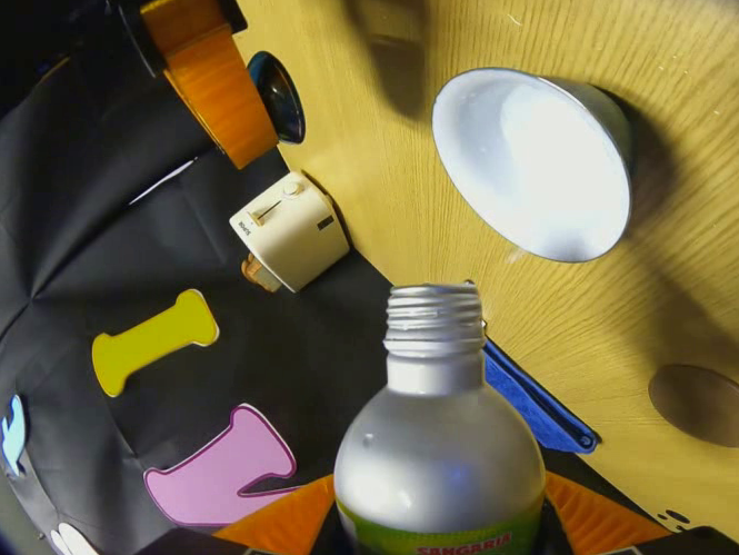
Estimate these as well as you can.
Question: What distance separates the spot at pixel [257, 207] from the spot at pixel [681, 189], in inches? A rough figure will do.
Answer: Approximately 25 inches.

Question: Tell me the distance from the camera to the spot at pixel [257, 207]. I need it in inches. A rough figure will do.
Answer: The depth is 25 inches.

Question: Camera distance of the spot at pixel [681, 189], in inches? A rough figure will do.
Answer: 4 inches or so.

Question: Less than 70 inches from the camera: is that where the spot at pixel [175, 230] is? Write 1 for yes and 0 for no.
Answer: 1

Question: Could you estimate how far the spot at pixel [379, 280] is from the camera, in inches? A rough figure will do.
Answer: About 29 inches from the camera.

